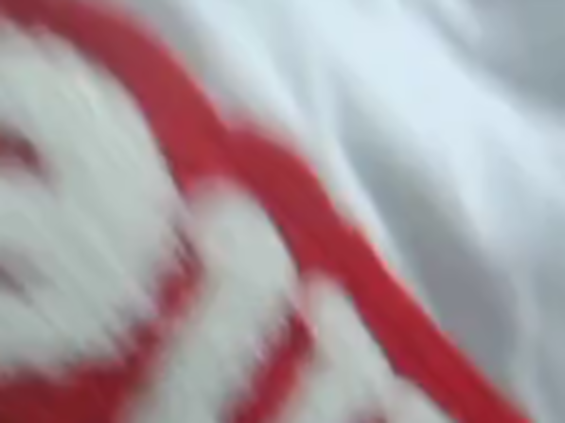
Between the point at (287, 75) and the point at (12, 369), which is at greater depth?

The point at (287, 75).

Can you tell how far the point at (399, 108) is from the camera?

Roughly 234 mm.

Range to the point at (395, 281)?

Roughly 225 mm.

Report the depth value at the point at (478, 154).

Roughly 240 mm.

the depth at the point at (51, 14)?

Roughly 207 mm.

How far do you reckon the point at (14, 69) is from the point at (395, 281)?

Roughly 85 mm.

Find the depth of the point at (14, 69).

Roughly 202 mm.

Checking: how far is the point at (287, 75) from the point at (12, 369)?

Roughly 80 mm.

